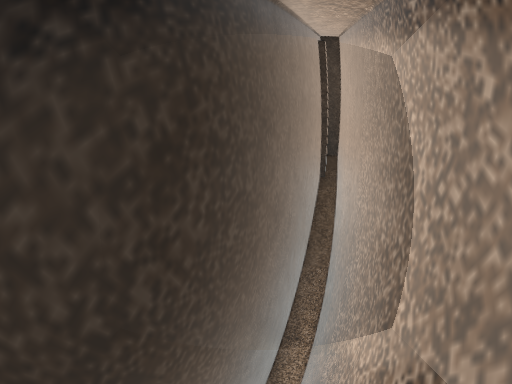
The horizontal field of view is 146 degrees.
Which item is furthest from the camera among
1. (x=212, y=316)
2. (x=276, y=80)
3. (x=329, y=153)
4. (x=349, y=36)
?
(x=329, y=153)

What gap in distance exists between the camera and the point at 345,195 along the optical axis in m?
0.836

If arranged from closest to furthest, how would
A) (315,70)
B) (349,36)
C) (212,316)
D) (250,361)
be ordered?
1. (212,316)
2. (250,361)
3. (349,36)
4. (315,70)

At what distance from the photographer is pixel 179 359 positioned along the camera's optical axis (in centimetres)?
11.6

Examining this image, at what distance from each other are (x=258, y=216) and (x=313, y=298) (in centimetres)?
100.6

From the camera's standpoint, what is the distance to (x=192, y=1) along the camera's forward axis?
8.6cm

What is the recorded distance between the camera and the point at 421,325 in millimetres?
82

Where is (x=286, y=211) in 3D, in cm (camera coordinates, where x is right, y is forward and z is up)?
(6.7, 43.9, -4.3)

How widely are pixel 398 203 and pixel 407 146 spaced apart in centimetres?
6.4

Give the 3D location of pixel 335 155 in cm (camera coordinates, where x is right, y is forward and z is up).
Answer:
(87.1, 206.4, 40.0)

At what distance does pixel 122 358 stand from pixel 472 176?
21.8cm

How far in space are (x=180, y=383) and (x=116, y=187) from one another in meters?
0.178

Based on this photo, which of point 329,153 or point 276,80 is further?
point 329,153

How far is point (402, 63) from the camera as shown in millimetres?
152

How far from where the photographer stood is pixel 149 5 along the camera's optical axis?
0.201 feet

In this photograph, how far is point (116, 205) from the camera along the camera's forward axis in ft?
0.245

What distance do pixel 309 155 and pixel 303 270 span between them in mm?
749

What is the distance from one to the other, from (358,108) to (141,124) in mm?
635

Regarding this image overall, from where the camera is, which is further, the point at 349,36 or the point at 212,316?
the point at 349,36

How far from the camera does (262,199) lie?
0.269 metres

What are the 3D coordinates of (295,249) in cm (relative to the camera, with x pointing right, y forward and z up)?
(14.2, 69.6, -20.7)

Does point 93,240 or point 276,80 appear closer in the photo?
point 93,240

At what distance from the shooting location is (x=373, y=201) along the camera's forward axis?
0.311m
